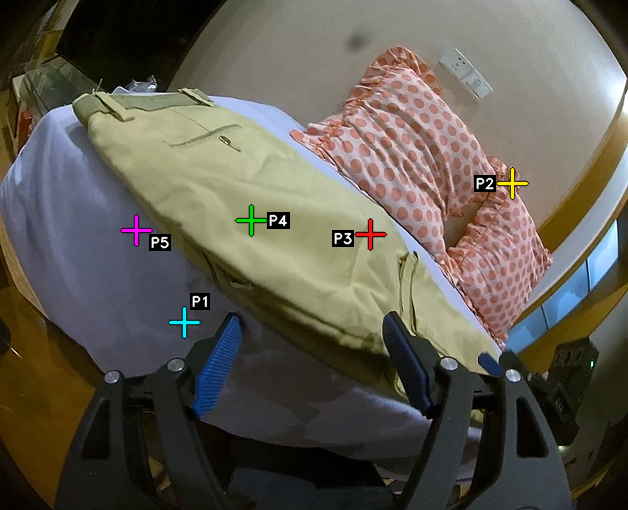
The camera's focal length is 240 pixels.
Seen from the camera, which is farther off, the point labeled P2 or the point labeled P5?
point labeled P2
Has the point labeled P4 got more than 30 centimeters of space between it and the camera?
No
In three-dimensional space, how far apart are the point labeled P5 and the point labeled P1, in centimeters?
5.6
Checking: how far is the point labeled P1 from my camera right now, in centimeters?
11.5
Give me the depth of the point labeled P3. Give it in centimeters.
21.3
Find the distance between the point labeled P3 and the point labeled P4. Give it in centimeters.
12.3
